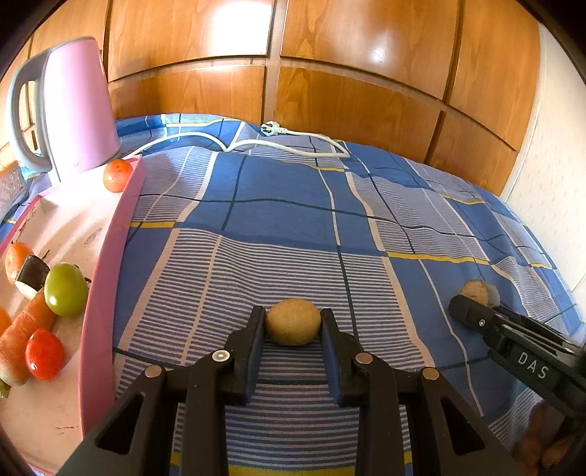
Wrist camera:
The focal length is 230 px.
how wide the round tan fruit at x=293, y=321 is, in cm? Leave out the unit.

3

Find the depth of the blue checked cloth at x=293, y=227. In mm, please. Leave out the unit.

190

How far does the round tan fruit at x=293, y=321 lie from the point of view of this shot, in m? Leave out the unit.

0.10

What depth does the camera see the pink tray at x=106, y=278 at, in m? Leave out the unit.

0.10

